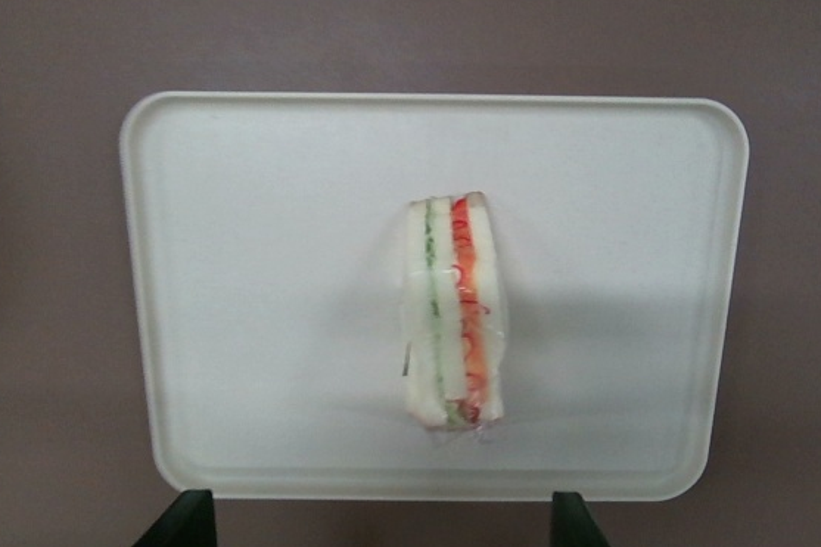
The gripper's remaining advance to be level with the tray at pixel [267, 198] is 0.21 m.
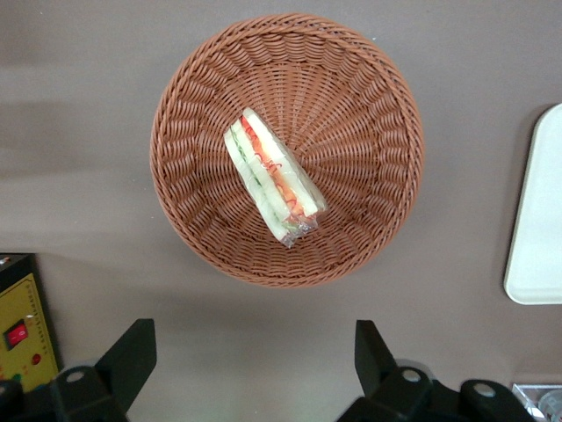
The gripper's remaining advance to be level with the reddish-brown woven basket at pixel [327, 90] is 0.24 m.
